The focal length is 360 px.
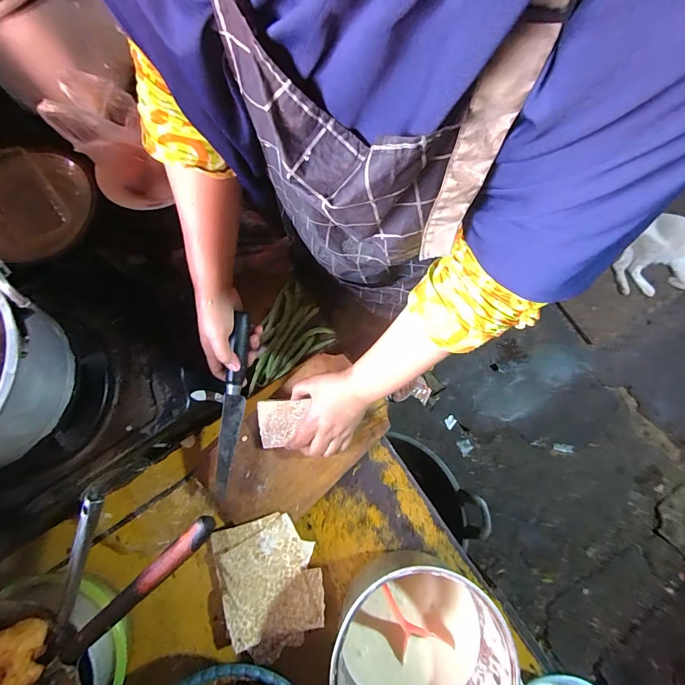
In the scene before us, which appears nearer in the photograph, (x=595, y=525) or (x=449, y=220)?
(x=449, y=220)

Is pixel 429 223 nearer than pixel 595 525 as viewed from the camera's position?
Yes

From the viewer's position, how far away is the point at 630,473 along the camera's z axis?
1.191 metres

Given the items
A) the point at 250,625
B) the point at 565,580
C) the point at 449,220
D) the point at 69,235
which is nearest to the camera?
the point at 449,220

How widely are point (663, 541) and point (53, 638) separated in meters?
1.528

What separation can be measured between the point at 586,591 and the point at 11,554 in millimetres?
1419

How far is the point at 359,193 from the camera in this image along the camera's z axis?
0.230 meters

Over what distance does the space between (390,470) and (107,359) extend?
42.6 cm

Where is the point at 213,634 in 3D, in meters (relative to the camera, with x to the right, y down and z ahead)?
(-0.174, 0.392, 0.491)

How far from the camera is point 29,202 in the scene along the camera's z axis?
0.562m

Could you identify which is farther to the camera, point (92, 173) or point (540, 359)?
point (540, 359)

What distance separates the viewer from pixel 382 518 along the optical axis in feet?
1.729

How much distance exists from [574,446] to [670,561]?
42.4 centimetres

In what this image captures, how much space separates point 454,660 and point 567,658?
92.9 cm

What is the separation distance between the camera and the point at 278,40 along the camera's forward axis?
0.665 feet

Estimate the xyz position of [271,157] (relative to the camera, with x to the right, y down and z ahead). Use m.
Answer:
(-0.064, -0.166, 0.328)

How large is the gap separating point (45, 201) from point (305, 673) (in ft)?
2.524

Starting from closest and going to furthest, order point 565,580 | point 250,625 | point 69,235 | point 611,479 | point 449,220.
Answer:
point 449,220, point 250,625, point 69,235, point 565,580, point 611,479

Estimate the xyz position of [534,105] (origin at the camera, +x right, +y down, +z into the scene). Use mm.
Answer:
(92, -114, 175)

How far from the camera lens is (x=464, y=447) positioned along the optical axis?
116.9cm

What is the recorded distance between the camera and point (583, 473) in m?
1.162

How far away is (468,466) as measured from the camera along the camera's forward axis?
3.750ft

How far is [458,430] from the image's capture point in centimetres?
118.8
